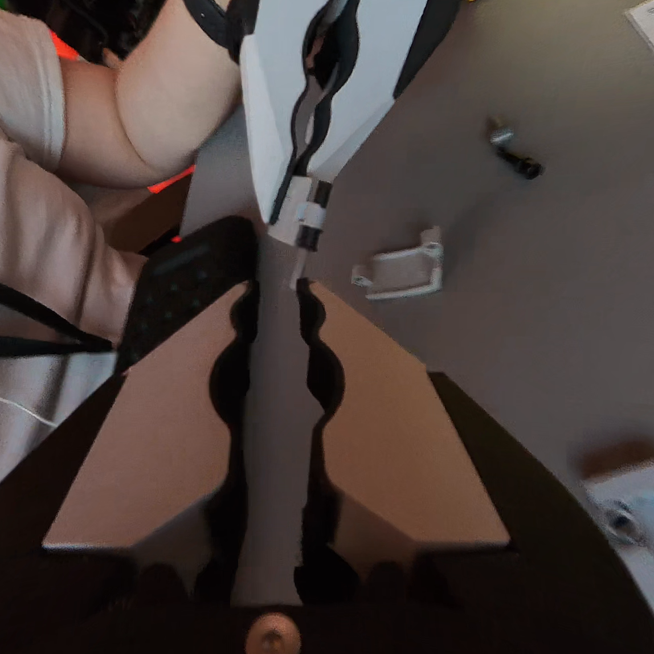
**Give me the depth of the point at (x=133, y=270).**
From where the picture was taken, the point at (x=133, y=270) is about 38 cm away.

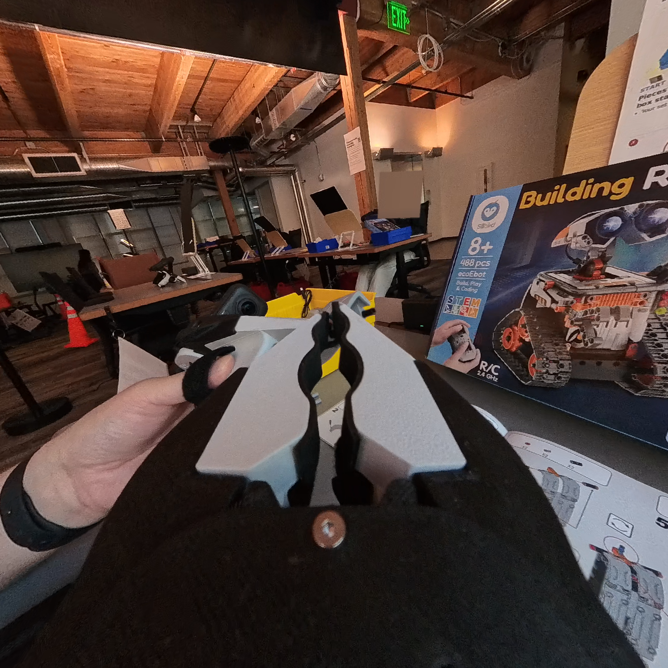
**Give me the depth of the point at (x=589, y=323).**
From where the picture was taken, the point at (x=589, y=323) is about 24 cm away.

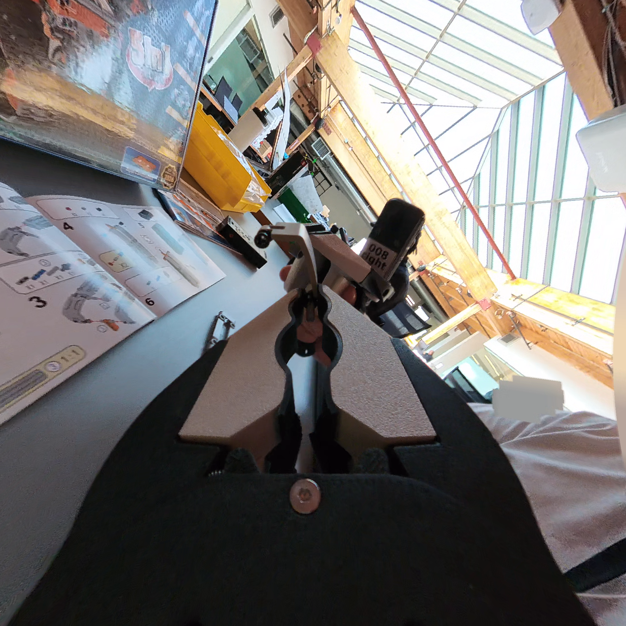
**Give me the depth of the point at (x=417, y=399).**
From where the picture was taken, the point at (x=417, y=399) is about 7 cm away.

